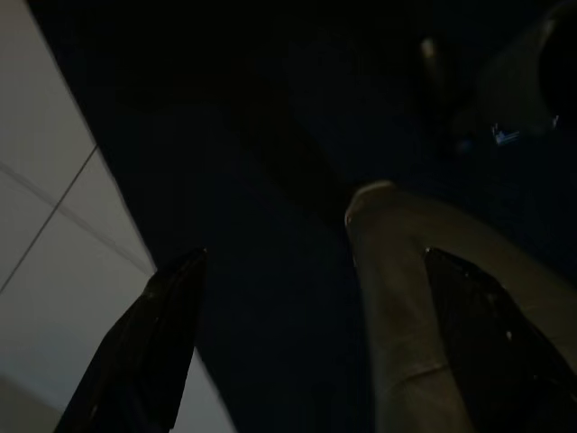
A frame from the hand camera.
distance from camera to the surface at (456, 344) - 9.2 centimeters.
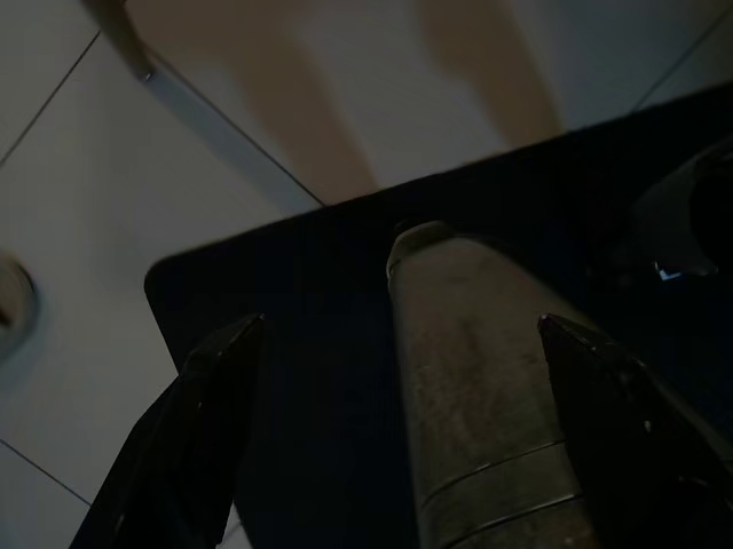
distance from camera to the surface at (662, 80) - 56.7 centimeters.
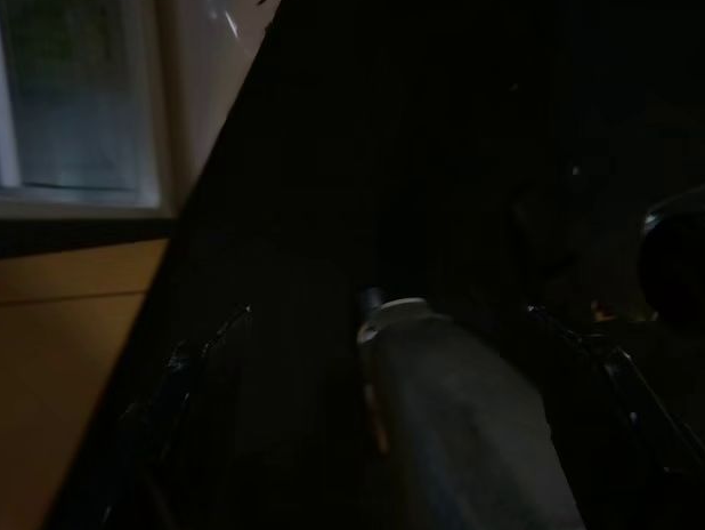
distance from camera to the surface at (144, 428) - 6.9 centimeters.
